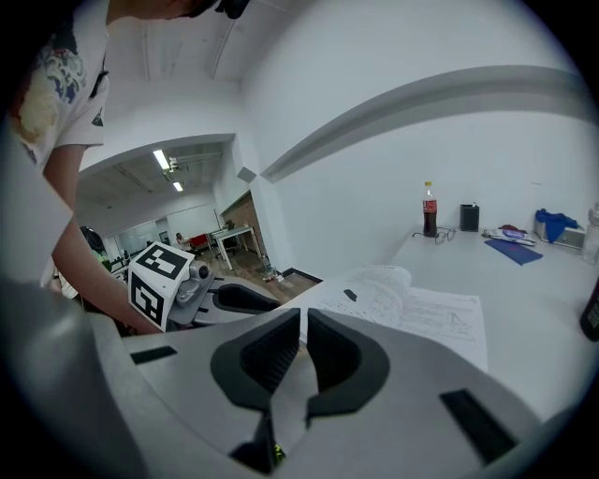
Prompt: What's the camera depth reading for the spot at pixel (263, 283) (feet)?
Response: 6.6 ft

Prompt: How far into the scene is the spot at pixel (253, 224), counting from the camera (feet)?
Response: 9.9 ft

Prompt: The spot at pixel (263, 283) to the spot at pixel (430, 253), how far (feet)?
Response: 6.6 ft

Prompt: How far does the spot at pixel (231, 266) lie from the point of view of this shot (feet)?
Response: 9.7 ft

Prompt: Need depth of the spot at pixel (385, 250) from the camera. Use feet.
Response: 3.0 ft

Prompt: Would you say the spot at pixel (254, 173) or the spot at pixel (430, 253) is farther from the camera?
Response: The spot at pixel (254, 173)

